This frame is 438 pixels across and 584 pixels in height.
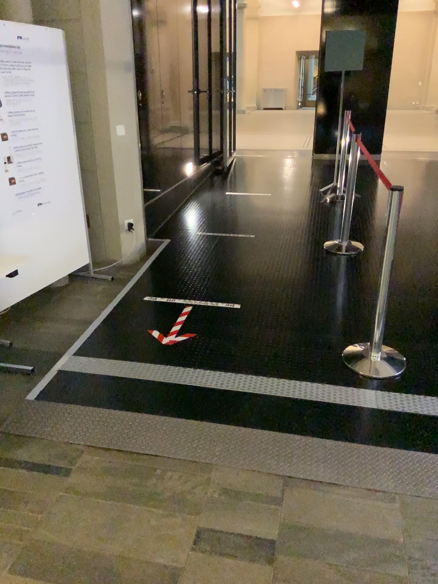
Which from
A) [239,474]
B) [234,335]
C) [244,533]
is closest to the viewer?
[244,533]

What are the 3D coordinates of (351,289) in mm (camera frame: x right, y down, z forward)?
(998, 31, 3631)

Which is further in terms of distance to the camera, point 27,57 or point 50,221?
point 50,221

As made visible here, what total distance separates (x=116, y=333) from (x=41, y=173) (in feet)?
4.28

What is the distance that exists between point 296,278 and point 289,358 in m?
1.23

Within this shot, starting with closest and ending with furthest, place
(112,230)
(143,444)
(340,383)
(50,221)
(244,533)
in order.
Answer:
1. (244,533)
2. (143,444)
3. (340,383)
4. (50,221)
5. (112,230)

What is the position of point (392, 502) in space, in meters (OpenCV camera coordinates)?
(0.70, 0.86, 1.93)

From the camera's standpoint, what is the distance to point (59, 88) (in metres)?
3.59

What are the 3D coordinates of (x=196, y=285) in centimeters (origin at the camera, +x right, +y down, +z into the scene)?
(-17, 0, 386)

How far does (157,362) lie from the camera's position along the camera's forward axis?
2832 mm

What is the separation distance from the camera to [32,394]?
2.61m

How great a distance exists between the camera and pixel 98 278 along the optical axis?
4.20 metres

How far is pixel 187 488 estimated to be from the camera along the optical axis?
2004mm

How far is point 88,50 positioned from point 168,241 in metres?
1.79

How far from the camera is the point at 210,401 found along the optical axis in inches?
99.5

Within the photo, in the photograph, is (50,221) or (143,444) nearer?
(143,444)

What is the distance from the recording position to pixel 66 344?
312cm

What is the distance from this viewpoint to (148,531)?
1.81 meters

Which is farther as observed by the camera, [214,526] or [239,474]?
[239,474]

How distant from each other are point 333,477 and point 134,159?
3241mm

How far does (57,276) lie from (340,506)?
9.20ft

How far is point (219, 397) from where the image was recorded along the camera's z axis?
2559 millimetres

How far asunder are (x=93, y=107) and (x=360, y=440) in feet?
10.9
